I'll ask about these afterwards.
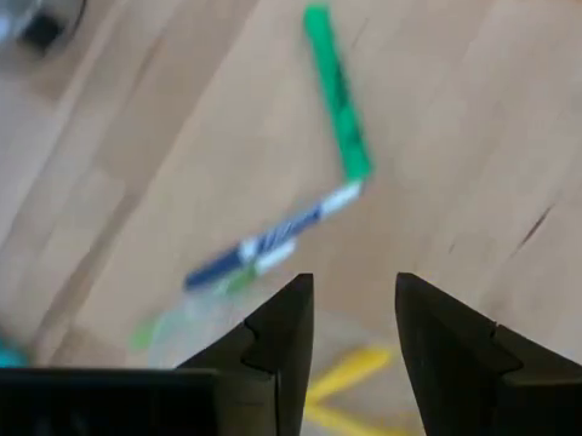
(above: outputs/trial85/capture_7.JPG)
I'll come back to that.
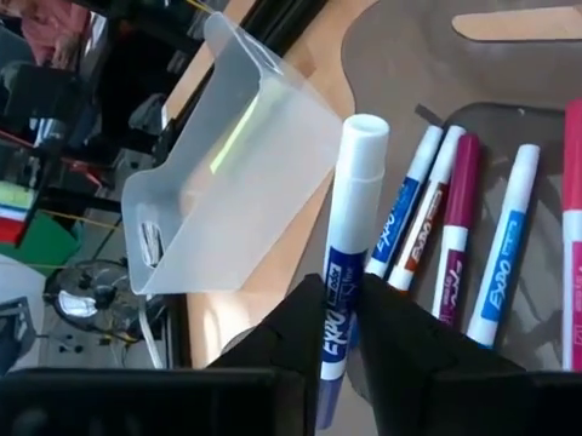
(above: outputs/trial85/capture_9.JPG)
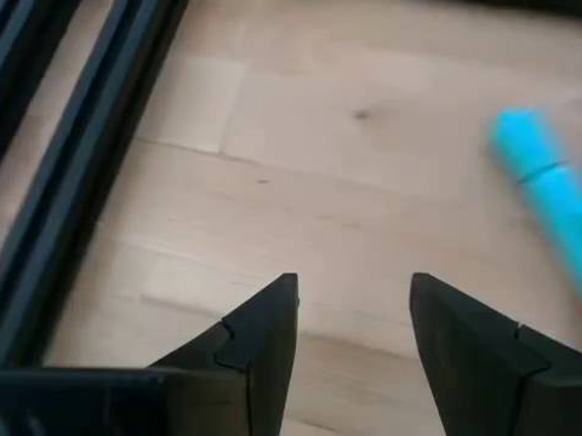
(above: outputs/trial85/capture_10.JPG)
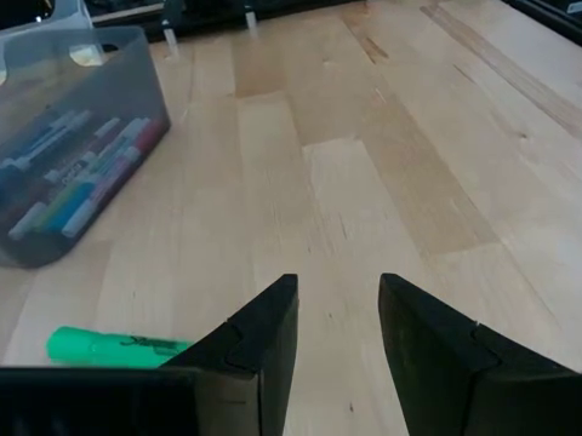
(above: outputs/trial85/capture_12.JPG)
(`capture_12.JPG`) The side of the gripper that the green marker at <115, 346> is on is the left.
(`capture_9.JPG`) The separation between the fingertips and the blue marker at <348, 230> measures 2.7cm.
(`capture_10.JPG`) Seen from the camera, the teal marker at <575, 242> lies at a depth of 14.0cm.
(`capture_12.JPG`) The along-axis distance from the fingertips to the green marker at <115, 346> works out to 5.8cm.
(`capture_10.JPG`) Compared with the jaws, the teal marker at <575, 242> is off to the right.
